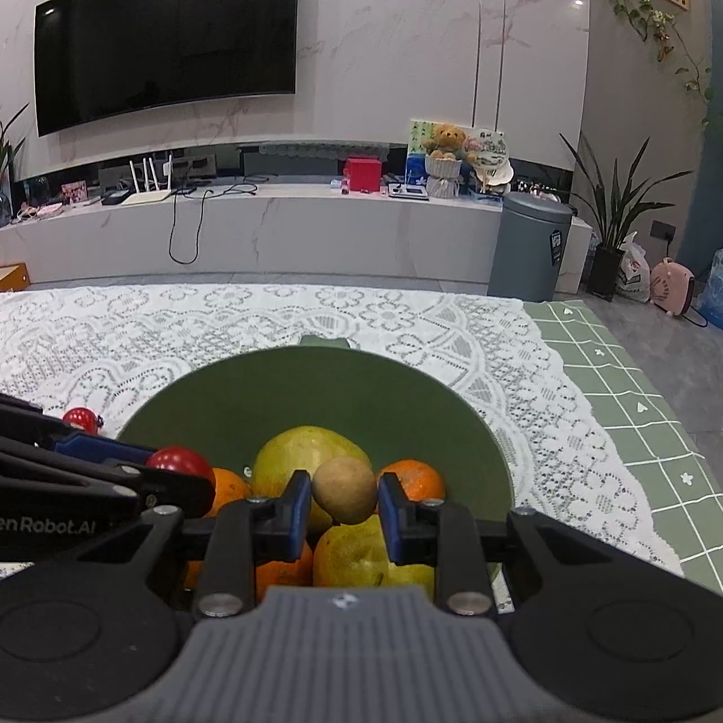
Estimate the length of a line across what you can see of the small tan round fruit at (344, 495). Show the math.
Physical size ≈ 2.4 cm
Opposite edges: (344, 455), (344, 524)
Size in pixels = 524 - 455 = 69 px
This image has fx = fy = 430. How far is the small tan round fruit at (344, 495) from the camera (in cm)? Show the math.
Depth = focal length · physical size / size in pixels = 430 · 2.4 / 69 = 15.0 cm
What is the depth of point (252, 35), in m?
1.148
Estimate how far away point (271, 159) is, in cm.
158.6
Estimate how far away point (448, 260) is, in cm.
152.3
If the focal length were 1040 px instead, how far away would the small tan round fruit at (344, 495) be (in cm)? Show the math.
Depth = focal length · physical size / size in pixels = 1040 · 2.4 / 69 = 36.2 cm
